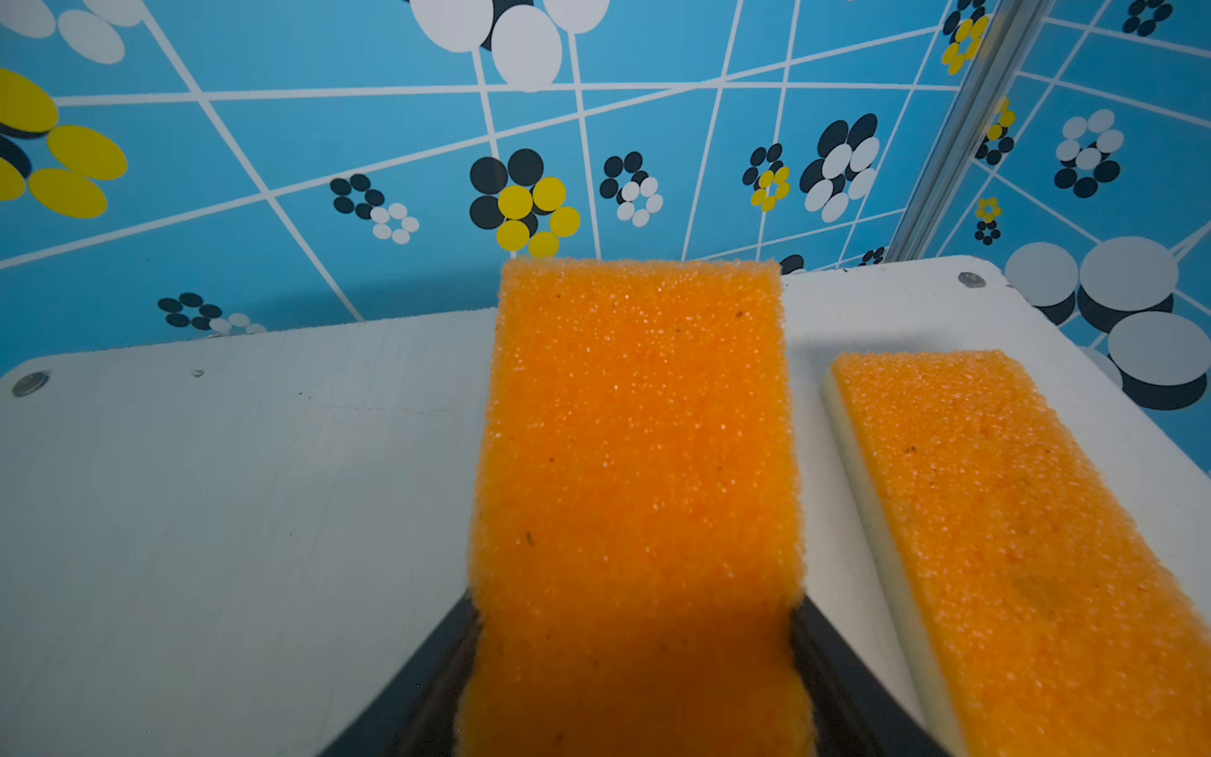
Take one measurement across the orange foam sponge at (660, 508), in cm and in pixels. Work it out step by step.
True span ≈ 6.6 cm
Edges: (475, 508), (799, 508)
Span in pixels = 799 - 475 = 324 px
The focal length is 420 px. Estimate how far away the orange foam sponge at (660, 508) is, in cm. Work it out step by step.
Depth = focal length * true span / span in pixels = 420 * 6.6 / 324 = 8.6 cm
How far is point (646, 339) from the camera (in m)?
0.099
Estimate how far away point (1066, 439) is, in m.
0.142
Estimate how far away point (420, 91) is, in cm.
32.7
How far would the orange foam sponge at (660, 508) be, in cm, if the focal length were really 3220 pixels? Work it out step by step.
Depth = focal length * true span / span in pixels = 3220 * 6.6 / 324 = 65.6 cm
